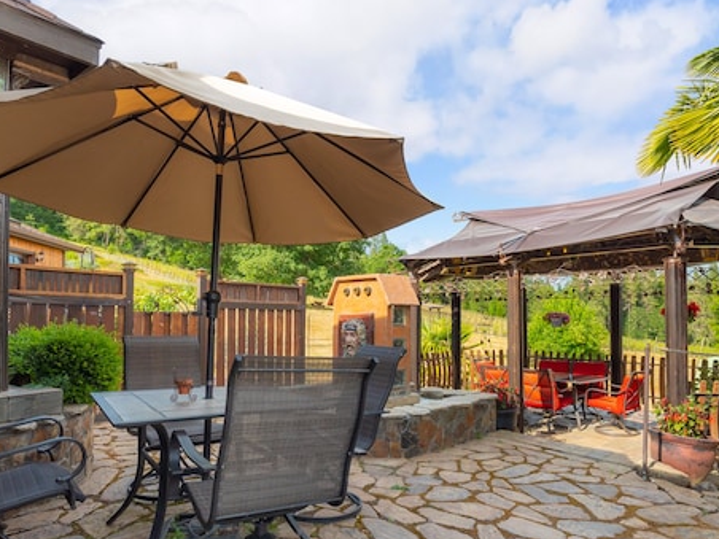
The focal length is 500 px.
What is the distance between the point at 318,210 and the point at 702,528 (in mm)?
3191

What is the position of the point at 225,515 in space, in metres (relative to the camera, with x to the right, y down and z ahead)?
(-0.47, 0.87, 1.71)

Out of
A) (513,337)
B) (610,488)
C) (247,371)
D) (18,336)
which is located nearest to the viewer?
(247,371)

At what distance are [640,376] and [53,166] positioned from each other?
643 cm

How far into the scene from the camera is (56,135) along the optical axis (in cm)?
268

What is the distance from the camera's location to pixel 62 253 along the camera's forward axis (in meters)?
15.9

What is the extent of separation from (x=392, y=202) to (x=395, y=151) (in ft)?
2.63

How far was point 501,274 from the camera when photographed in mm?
7070

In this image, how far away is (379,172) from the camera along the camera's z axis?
2.93 m

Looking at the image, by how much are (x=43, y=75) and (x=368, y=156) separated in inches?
106

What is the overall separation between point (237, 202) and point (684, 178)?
512cm

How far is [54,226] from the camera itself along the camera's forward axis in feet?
100

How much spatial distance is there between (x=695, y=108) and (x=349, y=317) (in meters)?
3.84

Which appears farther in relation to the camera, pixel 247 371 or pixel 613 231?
pixel 613 231

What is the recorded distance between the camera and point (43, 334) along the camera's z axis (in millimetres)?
4255

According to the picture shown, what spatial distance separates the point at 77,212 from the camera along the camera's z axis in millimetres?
3267

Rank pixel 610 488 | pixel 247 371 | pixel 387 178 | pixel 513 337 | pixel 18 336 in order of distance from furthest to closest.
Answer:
pixel 513 337, pixel 18 336, pixel 610 488, pixel 387 178, pixel 247 371

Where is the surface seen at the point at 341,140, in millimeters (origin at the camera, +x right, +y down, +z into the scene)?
(-85, -641, 2568)

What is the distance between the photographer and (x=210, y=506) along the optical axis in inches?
67.5

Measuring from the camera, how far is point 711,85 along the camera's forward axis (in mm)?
3797

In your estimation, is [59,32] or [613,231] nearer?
[59,32]

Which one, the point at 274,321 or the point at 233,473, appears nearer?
the point at 233,473

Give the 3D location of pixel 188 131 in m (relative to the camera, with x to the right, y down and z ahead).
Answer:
(-0.97, -0.78, 2.99)
